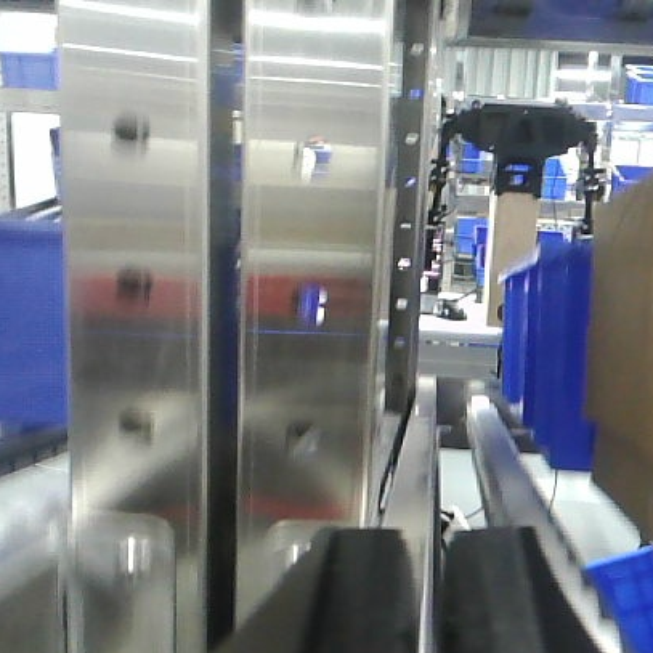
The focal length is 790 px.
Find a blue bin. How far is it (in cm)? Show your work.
Pixel: (10, 329)
Edge pixels: (11, 223), (11, 421)
Size in the image = 421 − 223 = 198 px
Actual size ≈ 17.3 cm
Depth = focal length × actual size ÷ size in the image = 790 × 17.3 ÷ 198 = 69.0 cm
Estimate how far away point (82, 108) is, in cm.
24.7
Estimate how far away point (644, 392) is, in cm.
43.7
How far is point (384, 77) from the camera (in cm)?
25.3
